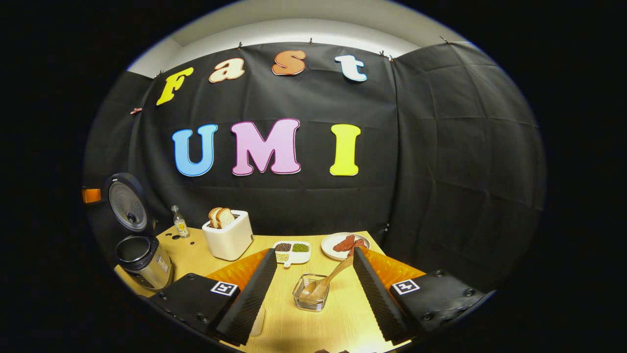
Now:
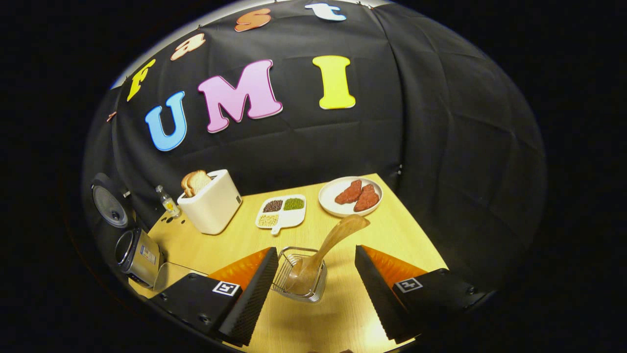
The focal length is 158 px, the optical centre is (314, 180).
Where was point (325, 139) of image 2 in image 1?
[329, 199]
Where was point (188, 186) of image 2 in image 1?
[216, 219]
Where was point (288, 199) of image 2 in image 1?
[295, 244]
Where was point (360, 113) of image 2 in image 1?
[360, 181]
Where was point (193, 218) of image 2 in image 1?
[214, 245]
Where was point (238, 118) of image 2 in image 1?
[262, 169]
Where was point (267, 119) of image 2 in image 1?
[285, 175]
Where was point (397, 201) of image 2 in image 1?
[380, 251]
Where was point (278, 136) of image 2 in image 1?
[293, 191]
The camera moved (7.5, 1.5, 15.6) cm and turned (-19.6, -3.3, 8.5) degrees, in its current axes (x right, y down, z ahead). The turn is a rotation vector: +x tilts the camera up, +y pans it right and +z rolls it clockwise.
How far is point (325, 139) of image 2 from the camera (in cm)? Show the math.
Match in image 1: (329, 199)
Lens distortion: too large to triangulate
Depth by eye ≈ 66.2 cm
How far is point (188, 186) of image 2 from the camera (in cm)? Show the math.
Match in image 1: (216, 219)
Lens distortion: too large to triangulate
Depth by eye ≈ 36.2 cm
